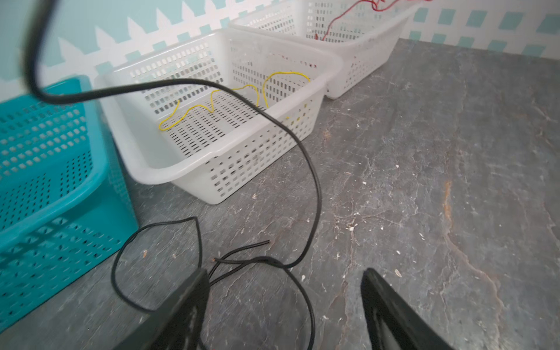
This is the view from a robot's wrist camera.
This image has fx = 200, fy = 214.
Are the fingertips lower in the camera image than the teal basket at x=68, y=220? Yes
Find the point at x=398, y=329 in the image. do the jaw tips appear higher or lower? Higher
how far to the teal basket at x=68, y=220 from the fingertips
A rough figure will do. Approx. 20 centimetres
